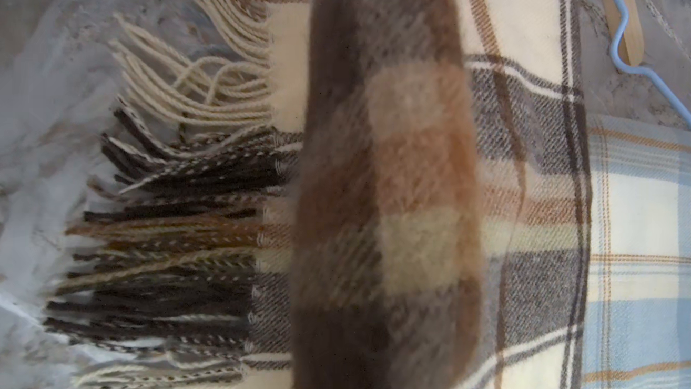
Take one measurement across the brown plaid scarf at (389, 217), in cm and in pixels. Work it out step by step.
Actual span: about 24.6 cm
Endpoints: (113, 201), (587, 229)
Span in pixels = sqrt((587 - 113)^2 + (229 - 201)^2) = 475 px
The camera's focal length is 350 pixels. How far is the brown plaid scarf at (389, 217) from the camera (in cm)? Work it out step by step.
Distance = focal length * actual span / span in pixels = 350 * 24.6 / 475 = 18.1 cm
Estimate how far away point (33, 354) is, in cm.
17.0
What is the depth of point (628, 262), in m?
0.317
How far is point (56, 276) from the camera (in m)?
0.173
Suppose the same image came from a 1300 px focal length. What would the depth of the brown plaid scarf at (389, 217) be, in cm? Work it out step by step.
Distance = focal length * actual span / span in pixels = 1300 * 24.6 / 475 = 67.3 cm
